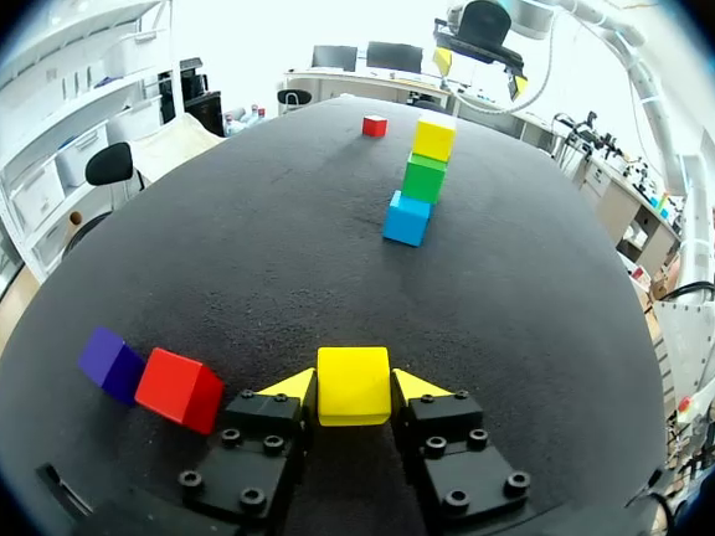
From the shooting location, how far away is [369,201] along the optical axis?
251mm

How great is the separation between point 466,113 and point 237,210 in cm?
299.7

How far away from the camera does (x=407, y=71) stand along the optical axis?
2314 millimetres

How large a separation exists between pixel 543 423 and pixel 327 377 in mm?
136

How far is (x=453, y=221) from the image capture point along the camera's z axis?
24.3 cm

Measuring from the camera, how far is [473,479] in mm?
43

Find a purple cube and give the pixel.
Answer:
[109,361]

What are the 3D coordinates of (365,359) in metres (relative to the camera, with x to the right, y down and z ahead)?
(0.004, 0.040, 0.110)

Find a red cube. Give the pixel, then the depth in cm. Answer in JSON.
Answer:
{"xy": [181, 388], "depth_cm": 8.5}

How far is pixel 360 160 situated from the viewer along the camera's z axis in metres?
0.322

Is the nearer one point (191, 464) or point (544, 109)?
point (191, 464)

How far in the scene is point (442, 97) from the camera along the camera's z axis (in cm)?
192.1

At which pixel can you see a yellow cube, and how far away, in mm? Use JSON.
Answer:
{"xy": [354, 386], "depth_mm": 100}

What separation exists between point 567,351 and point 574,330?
2.7 centimetres

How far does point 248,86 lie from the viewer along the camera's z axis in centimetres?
198.4

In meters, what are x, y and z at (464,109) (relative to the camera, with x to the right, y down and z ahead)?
(1.186, -1.749, 2.325)

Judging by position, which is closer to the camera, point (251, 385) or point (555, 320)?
point (251, 385)

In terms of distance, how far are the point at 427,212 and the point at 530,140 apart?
119.83 inches

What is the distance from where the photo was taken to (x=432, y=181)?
187 mm

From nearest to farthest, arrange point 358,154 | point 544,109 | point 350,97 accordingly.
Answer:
point 358,154 → point 350,97 → point 544,109
